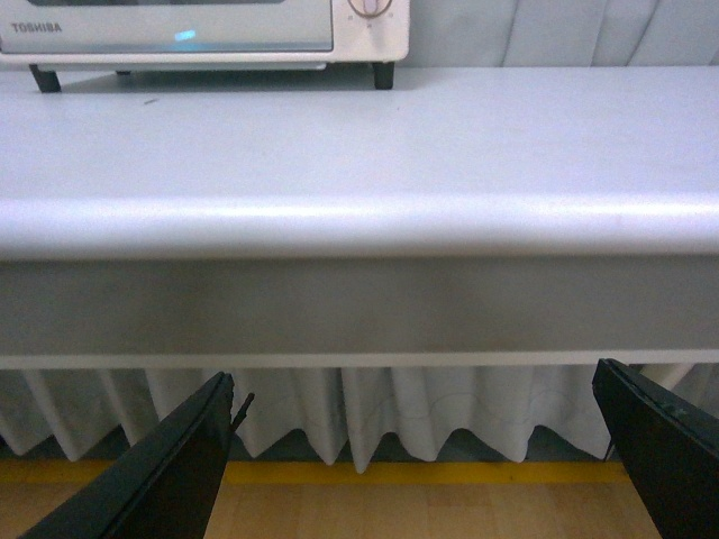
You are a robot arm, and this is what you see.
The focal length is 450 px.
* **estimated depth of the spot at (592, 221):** 19.8 cm
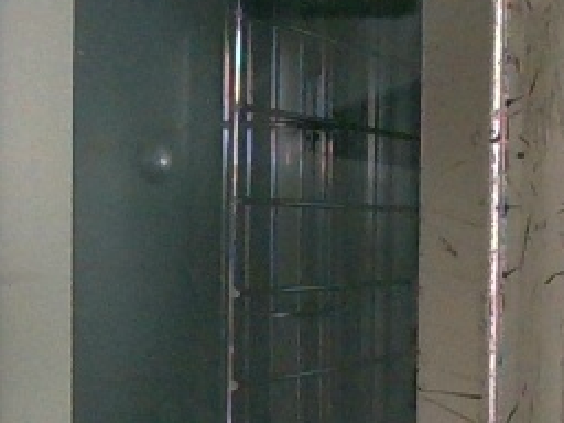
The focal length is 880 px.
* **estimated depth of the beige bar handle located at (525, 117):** 9.7 cm
